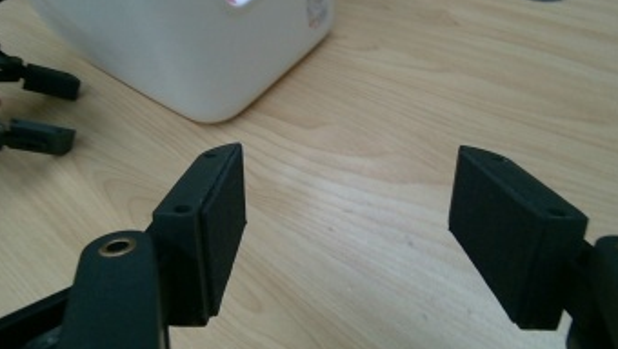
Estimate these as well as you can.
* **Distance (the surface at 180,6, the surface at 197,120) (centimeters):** 11
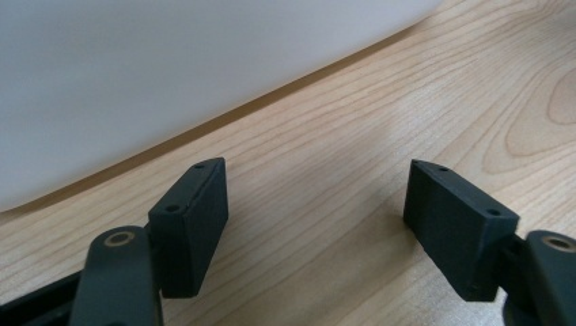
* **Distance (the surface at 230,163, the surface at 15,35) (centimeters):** 7
